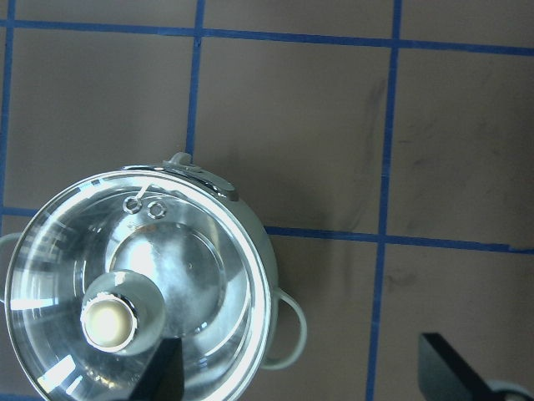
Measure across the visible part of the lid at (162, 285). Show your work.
Actual size ≈ 24.0 cm
Edge pixels: (7, 285), (268, 285)
Size in the image = 268 - 7 = 261 px
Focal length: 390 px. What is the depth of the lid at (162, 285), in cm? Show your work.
Depth = focal length * actual size / size in the image = 390 * 24.0 / 261 = 35.9 cm
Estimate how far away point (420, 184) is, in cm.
47.0
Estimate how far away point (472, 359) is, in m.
0.470
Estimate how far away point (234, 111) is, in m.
0.477
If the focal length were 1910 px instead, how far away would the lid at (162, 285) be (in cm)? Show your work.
Depth = focal length * actual size / size in the image = 1910 * 24.0 / 261 = 175.6 cm
